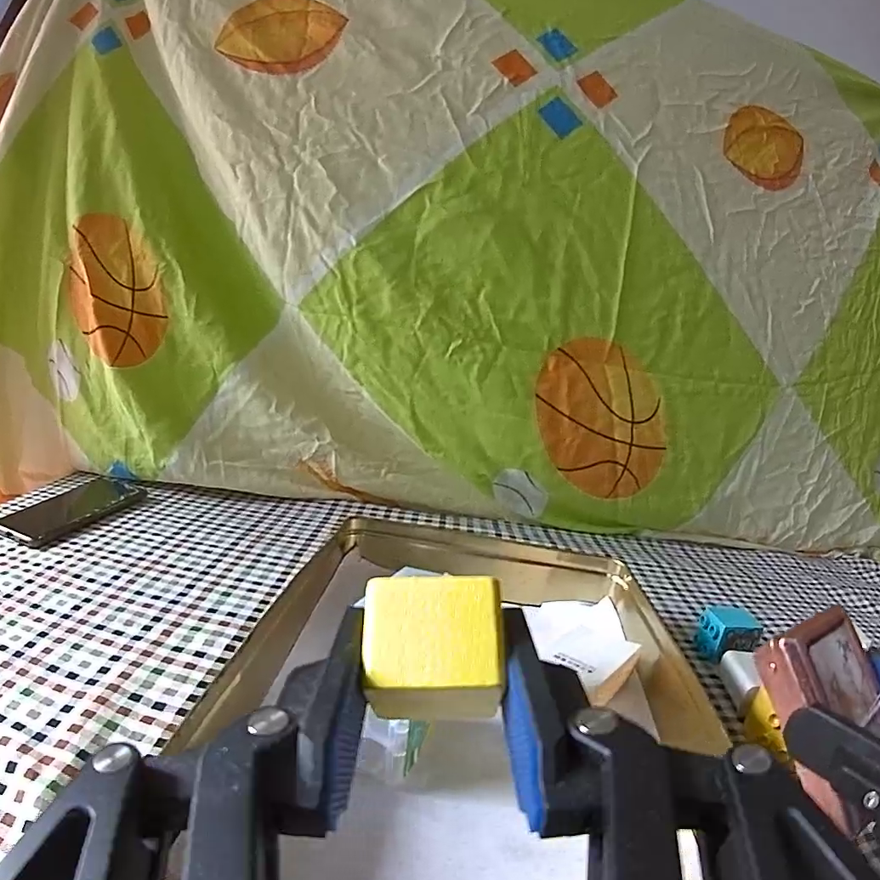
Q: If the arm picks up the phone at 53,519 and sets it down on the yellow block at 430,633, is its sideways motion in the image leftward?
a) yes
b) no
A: b
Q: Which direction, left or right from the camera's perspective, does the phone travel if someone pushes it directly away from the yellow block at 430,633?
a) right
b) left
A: b
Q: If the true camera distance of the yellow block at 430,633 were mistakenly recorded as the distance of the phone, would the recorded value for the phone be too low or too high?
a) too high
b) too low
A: b
